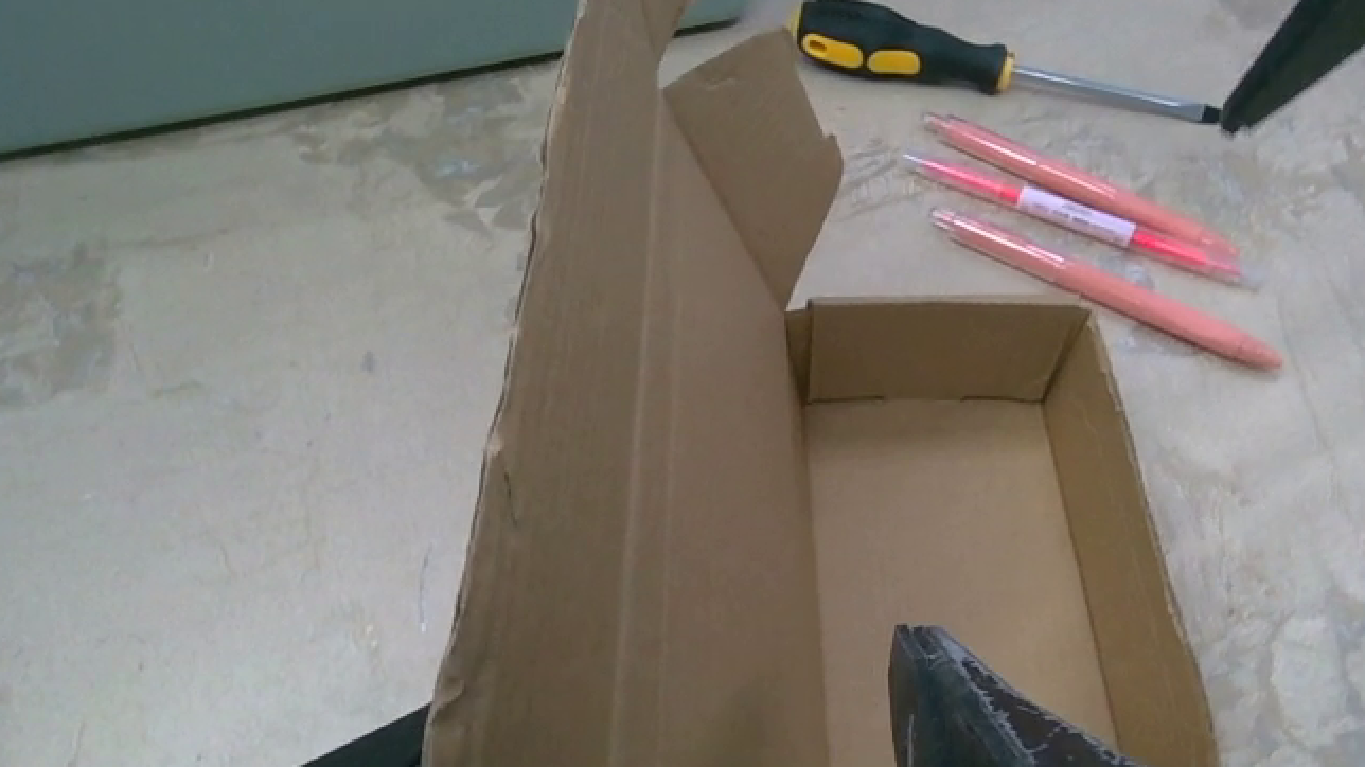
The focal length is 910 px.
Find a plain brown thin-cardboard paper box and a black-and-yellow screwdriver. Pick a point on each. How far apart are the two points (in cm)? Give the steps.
Plain brown thin-cardboard paper box: at (645, 761), depth ~ 12.2 cm
Black-and-yellow screwdriver: at (857, 39), depth ~ 40.8 cm
Gap across the image ~ 24.6 cm
Depth gap = 40.8 - 12.2 = 28.6 cm
Total distance = sqrt(gap across the image**2 + depth gap**2) = sqrt(24.6**2 + 28.6**2) = 37.7 cm
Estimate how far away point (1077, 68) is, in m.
0.435
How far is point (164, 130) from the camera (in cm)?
40.5
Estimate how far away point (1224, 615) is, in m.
0.294
